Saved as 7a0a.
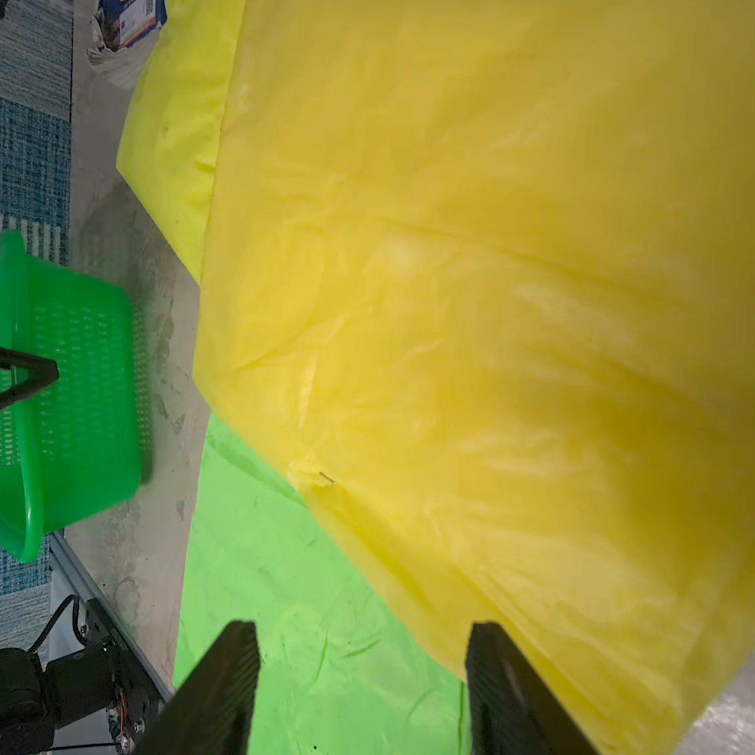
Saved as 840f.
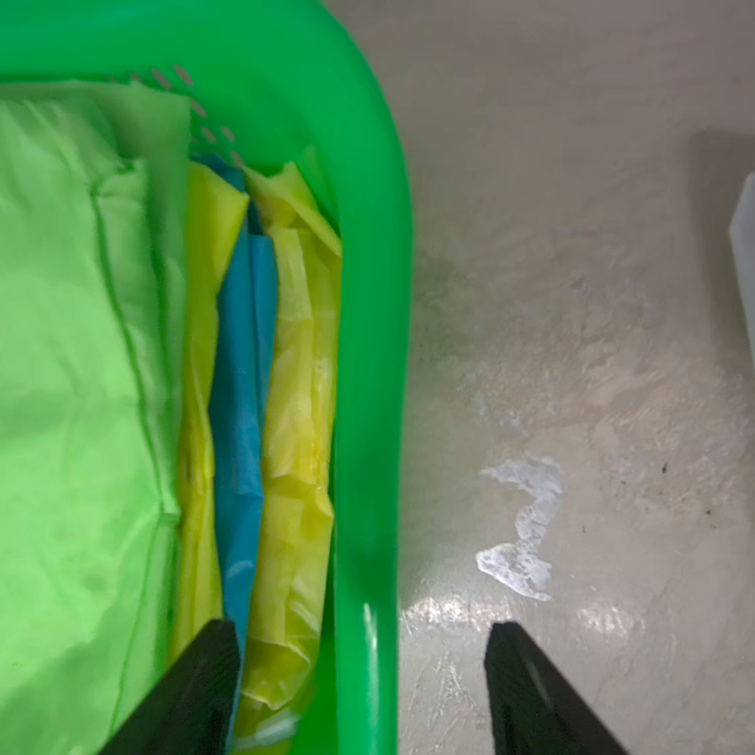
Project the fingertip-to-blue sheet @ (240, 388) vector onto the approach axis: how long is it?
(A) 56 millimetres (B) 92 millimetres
B
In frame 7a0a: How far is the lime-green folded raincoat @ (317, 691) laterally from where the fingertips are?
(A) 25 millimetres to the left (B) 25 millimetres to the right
A
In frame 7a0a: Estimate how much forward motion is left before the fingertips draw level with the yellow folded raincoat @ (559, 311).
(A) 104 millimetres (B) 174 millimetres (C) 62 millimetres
C
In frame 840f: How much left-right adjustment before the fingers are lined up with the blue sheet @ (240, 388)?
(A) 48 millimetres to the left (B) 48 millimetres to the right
A
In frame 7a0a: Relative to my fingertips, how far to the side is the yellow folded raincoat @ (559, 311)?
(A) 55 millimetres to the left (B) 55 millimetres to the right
B
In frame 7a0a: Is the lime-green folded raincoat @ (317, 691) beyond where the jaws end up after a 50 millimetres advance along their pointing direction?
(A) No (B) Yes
B
